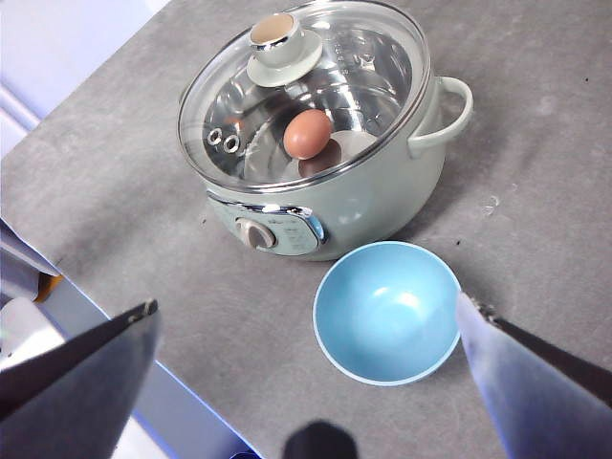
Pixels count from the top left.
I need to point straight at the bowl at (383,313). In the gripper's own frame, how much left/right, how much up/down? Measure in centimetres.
6.5 cm right, 14.1 cm down.
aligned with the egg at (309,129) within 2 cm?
Yes.
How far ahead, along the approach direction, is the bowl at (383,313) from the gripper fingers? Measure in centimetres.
22.2 cm.
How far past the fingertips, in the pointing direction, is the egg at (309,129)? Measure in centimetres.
32.0 cm.
